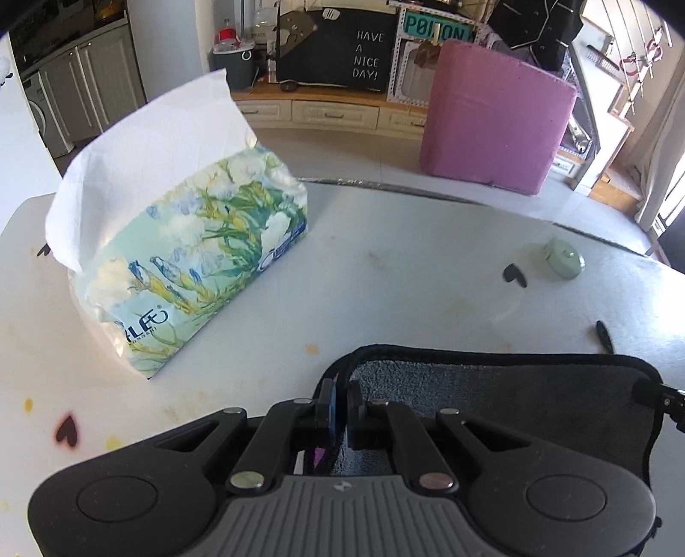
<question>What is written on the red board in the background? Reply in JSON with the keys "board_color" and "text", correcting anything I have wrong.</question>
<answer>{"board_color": "black, not red", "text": "HAVE A NICE DAY!"}</answer>
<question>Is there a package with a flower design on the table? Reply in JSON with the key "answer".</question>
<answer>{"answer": "yes"}</answer>
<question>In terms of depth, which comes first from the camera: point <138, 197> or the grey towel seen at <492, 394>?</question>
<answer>Point <138, 197>.</answer>
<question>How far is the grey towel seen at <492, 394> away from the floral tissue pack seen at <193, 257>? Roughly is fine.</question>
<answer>218 mm.</answer>
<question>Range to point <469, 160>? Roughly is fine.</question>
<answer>1390 mm.</answer>
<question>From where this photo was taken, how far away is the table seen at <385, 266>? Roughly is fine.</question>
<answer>257 mm.</answer>
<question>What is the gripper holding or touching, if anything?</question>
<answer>The gripper appears to be at the edge of the dark grey cloth with black trim.</answer>
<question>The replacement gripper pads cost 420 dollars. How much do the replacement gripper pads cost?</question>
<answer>The replacement gripper pads cost 420 dollars.</answer>
